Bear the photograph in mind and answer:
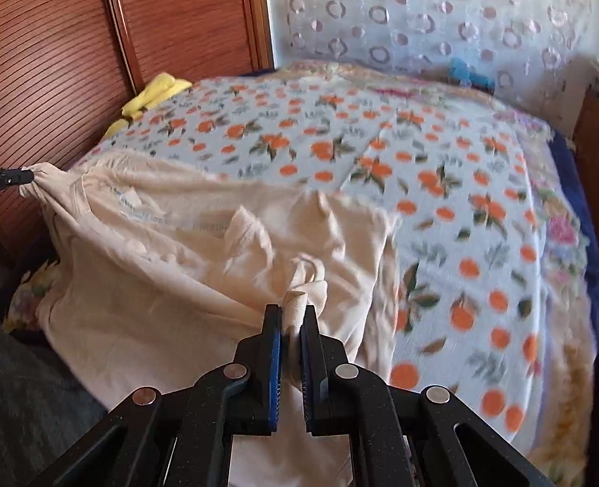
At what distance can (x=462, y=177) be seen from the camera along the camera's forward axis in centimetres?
29.8

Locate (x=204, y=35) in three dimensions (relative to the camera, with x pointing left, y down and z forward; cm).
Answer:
(38.4, -85.9, 96.2)

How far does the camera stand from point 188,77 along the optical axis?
3.273 ft

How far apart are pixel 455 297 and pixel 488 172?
0.198 m

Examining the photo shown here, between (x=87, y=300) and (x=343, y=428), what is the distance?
0.203 m

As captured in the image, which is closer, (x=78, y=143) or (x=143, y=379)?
(x=143, y=379)

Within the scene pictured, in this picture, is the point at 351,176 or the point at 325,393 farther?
the point at 351,176

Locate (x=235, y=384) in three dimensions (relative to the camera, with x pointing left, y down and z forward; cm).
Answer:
(1.6, 3.7, 7.0)

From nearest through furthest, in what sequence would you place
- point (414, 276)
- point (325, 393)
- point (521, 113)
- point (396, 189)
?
point (325, 393) → point (414, 276) → point (396, 189) → point (521, 113)

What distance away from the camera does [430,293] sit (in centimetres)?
20.6

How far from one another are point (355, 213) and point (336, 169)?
100 millimetres

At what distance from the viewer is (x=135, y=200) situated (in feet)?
0.926

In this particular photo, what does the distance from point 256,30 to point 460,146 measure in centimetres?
132.8

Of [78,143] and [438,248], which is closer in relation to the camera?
[438,248]

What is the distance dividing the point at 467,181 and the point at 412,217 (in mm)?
103

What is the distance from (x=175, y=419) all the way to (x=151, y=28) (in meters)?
1.149

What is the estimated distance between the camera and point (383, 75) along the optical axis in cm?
126.6

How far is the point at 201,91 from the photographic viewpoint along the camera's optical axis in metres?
0.528

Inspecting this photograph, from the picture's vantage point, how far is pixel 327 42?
190.3cm

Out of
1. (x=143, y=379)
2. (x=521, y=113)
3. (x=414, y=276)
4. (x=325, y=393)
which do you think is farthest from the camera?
(x=521, y=113)

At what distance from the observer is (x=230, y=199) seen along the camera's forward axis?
266 mm

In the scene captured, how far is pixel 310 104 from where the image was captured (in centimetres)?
42.7

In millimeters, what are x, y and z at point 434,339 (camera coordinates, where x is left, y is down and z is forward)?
(-93, 66, 182)
